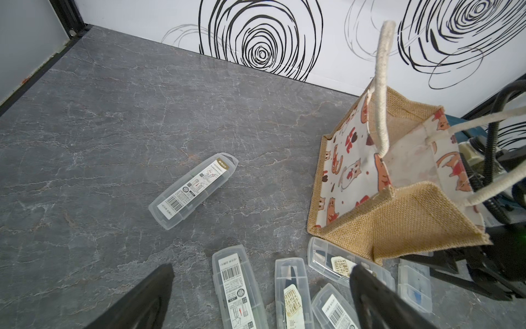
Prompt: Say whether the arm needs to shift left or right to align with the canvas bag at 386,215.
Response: right

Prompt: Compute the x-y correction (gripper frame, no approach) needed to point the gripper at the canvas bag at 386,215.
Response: right by 172 millimetres, down by 83 millimetres

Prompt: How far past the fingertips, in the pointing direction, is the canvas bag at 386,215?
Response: 135 millimetres

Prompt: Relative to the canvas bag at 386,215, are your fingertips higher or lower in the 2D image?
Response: lower

